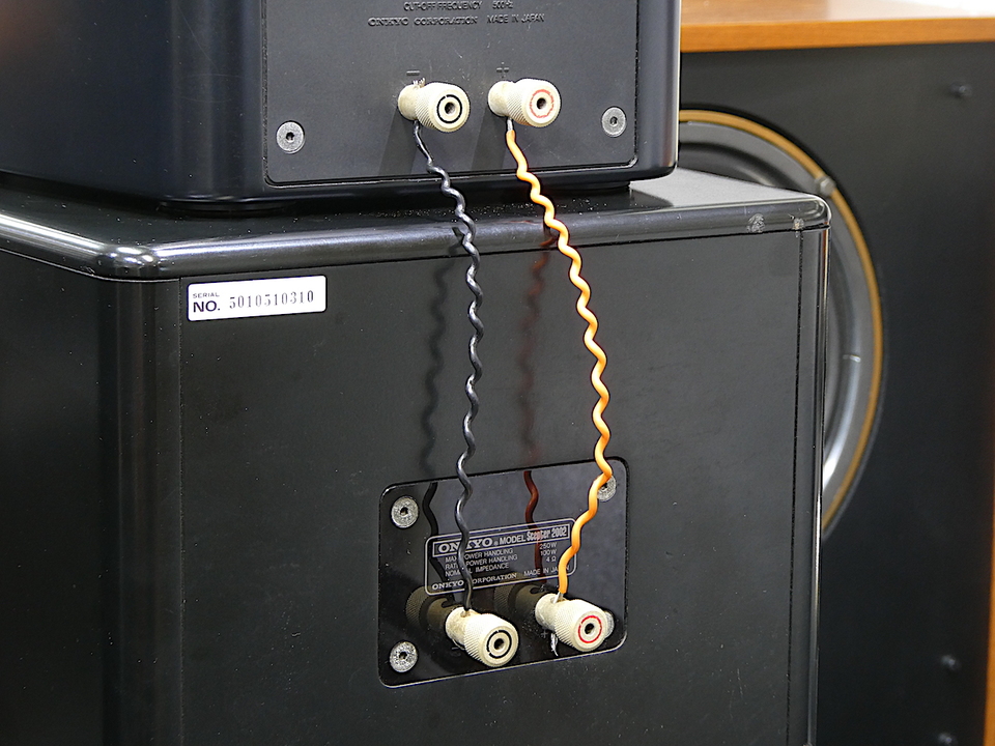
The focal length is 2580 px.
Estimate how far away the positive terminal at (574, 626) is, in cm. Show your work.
Opposite edges: (536, 602), (607, 637)
Actual span ≈ 3.2 cm
Span in the image = √((607 - 536)² + (637 - 602)²) = 79 px
Depth = focal length × actual span / span in the image = 2580 × 3.2 / 79 = 104.5 cm
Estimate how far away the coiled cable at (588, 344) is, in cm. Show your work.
Opposite edges: (510, 118), (561, 597)
Actual span ≈ 19.4 cm
Span in the image = √((561 - 510)² + (597 - 118)²) = 482 px
Depth = focal length × actual span / span in the image = 2580 × 19.4 / 482 = 103.8 cm
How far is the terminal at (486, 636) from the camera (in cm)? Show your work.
Opposite edges: (447, 617), (515, 653)
Actual span ≈ 3.1 cm
Span in the image = √((515 - 447)² + (653 - 617)²) = 77 px
Depth = focal length × actual span / span in the image = 2580 × 3.1 / 77 = 103.9 cm
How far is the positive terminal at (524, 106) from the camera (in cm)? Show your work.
Opposite edges: (488, 94), (560, 107)
Actual span ≈ 3.0 cm
Span in the image = √((560 - 488)² + (107 - 94)²) = 73 px
Depth = focal length × actual span / span in the image = 2580 × 3.0 / 73 = 106.0 cm
